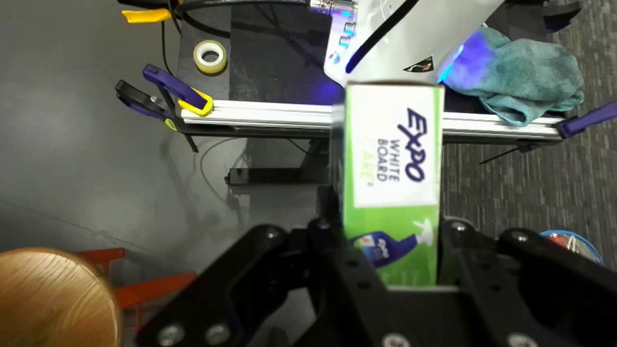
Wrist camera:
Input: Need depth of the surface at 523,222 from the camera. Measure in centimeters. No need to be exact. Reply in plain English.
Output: The camera sees the surface at 523,222 at a depth of 160 centimeters.
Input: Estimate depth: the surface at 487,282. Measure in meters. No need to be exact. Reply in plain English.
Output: The camera sees the surface at 487,282 at a depth of 0.09 meters.
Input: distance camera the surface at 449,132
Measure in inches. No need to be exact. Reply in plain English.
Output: From the viewpoint of this photo, the surface at 449,132 is 20 inches away.
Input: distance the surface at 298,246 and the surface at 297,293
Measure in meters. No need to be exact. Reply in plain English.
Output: The direct distance between the surface at 298,246 and the surface at 297,293 works out to 1.30 meters.
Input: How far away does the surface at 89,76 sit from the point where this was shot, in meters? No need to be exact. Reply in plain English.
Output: From where the picture was taken, the surface at 89,76 is about 1.48 meters away.
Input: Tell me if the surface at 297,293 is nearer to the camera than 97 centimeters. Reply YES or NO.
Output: NO
